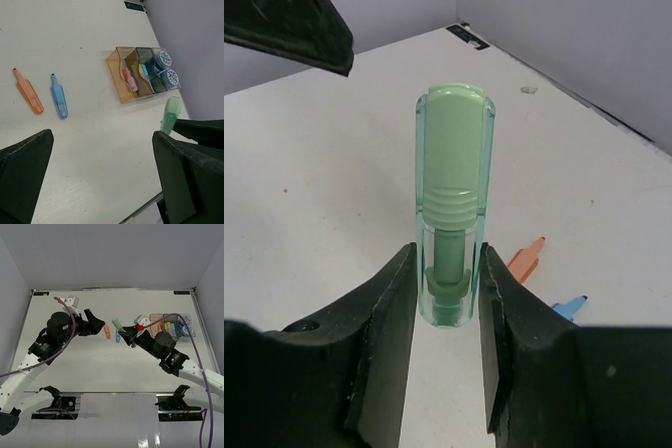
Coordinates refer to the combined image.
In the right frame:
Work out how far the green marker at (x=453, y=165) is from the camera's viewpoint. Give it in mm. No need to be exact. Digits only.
130
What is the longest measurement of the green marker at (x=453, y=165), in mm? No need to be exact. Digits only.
86
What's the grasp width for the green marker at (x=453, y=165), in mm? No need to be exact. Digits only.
25
